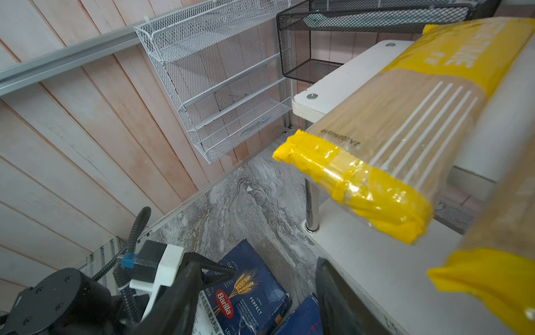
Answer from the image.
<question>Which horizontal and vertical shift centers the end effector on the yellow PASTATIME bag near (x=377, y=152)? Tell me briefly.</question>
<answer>Approximately 72 mm to the right and 44 mm up.</answer>
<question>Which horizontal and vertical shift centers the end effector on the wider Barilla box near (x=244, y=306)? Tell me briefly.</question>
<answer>Approximately 24 mm to the left and 270 mm down.</answer>
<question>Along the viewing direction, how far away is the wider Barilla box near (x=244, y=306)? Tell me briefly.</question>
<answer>That's 332 mm.</answer>
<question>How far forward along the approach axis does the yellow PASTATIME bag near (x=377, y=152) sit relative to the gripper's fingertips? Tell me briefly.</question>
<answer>41 mm in the pointing direction.</answer>
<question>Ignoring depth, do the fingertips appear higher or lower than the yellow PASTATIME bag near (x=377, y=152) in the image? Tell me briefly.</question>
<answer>The fingertips are lower in the image.</answer>
